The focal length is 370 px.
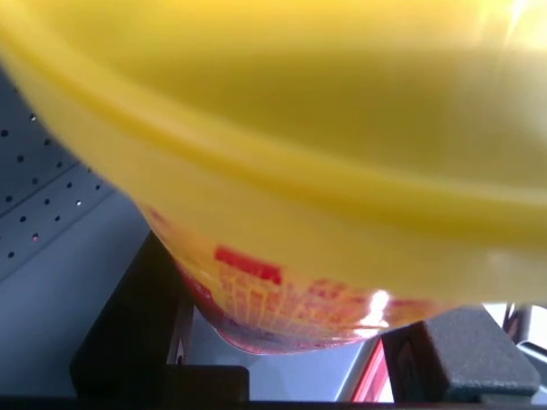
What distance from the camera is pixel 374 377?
0.881 feet

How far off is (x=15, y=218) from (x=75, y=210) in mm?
55

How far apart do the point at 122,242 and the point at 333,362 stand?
0.688ft

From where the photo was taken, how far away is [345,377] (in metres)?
0.273

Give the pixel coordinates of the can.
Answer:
(274, 297)

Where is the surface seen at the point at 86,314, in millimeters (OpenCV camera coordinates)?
(-151, 89, 289)

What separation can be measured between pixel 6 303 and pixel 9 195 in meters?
0.088

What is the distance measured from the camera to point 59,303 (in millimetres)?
291

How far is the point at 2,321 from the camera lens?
0.275m

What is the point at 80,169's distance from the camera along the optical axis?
1.071 feet

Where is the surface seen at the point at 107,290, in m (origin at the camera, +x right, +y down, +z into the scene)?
(-0.140, 0.072, 0.303)

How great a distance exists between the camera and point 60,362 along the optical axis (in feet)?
0.869

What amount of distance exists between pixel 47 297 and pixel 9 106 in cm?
15.2

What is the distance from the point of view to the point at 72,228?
0.336 metres

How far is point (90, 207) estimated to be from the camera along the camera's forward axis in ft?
1.150
